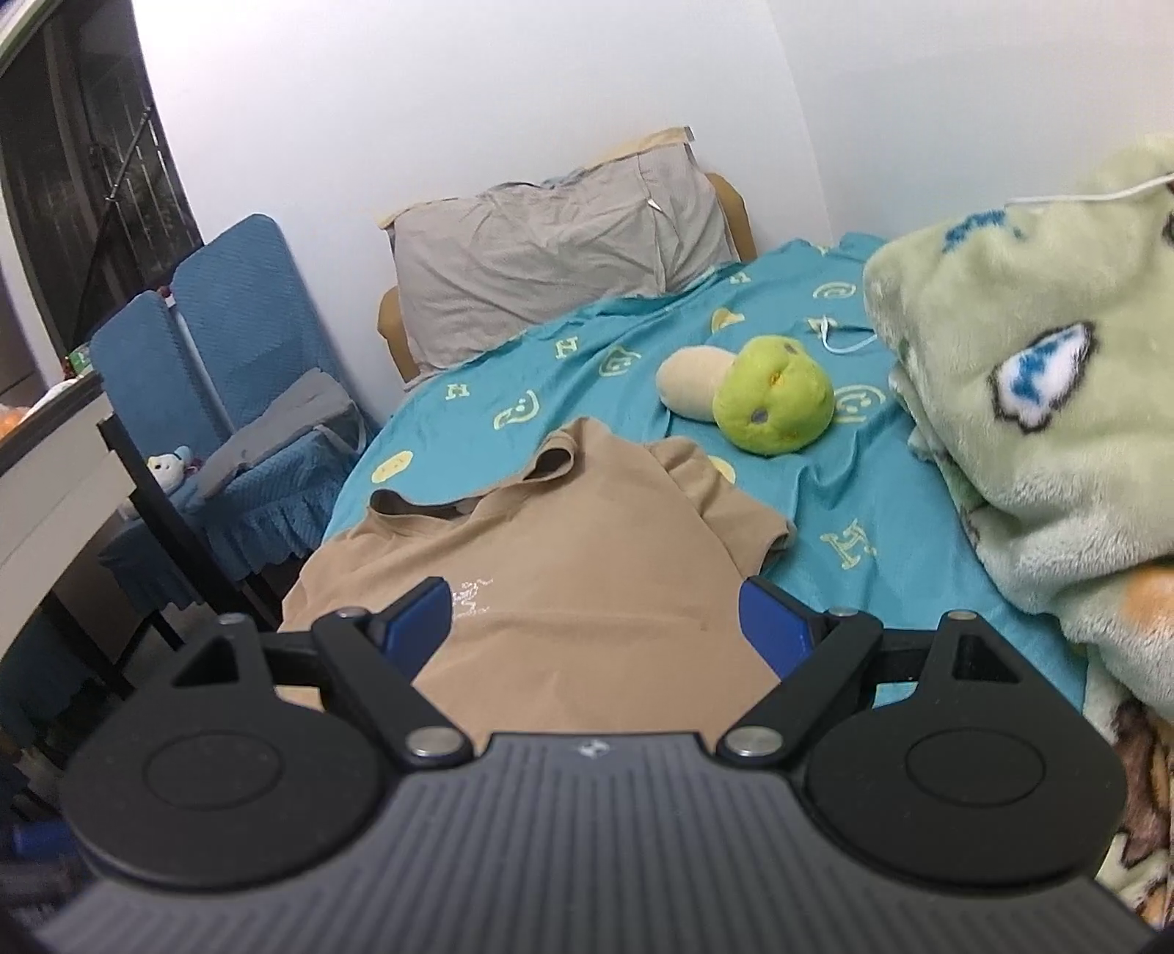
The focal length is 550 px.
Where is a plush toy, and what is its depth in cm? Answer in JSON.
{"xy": [768, 395], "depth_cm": 47.9}
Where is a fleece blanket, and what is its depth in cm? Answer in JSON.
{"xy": [1029, 323], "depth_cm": 23.6}
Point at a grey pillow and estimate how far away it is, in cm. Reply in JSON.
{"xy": [486, 266], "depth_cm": 98.6}
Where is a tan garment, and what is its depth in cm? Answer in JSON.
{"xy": [596, 571], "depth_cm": 39.8}
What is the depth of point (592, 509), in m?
0.47
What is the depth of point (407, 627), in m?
0.10
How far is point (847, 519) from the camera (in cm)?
40.3
